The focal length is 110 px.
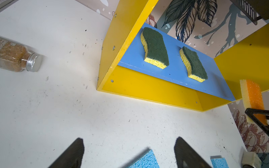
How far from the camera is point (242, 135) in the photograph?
0.706 metres

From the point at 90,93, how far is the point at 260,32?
633mm

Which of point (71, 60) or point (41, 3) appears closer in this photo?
point (71, 60)

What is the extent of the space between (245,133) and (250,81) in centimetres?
52.4

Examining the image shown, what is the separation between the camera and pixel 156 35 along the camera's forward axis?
0.324 meters

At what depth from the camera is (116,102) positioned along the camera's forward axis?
357mm

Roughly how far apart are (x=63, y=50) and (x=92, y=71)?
106 mm

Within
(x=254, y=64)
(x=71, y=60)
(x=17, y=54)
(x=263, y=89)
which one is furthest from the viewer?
(x=254, y=64)

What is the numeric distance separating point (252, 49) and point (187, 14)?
0.945 ft

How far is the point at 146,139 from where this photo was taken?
0.353 meters

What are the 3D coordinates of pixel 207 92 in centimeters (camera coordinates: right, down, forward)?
(23.8, 2.4, 38.9)

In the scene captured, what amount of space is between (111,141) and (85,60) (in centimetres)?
24.4

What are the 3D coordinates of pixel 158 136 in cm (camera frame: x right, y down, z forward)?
(7.6, 15.7, 37.9)

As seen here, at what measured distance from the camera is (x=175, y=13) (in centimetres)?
54.8

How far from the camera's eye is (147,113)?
39.8 centimetres

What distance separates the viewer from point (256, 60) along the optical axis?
43.4cm

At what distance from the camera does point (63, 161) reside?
0.228 ft

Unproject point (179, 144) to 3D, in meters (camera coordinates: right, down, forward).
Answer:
(0.034, 0.042, 0.091)

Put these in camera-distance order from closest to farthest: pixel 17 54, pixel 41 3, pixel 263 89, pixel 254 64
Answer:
1. pixel 17 54
2. pixel 41 3
3. pixel 263 89
4. pixel 254 64

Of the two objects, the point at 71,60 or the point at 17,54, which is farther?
the point at 71,60

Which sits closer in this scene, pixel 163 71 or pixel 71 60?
pixel 163 71

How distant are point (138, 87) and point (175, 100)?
0.601 feet

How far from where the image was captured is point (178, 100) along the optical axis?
0.500m
